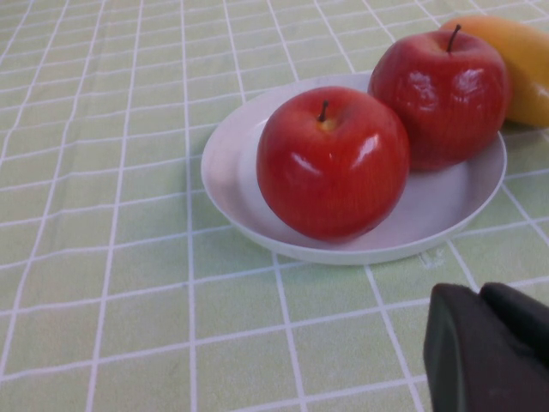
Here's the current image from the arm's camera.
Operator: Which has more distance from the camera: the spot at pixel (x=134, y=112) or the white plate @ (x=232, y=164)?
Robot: The spot at pixel (x=134, y=112).
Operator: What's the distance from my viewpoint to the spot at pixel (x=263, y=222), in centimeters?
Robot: Depth: 31.3 centimeters.
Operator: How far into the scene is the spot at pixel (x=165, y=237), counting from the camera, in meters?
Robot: The spot at pixel (x=165, y=237) sits about 0.318 meters away.
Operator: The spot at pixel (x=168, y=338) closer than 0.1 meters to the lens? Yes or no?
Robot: no
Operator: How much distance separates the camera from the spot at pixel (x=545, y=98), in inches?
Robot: That's 12.8 inches.
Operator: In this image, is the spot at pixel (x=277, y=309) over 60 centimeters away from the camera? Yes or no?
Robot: no
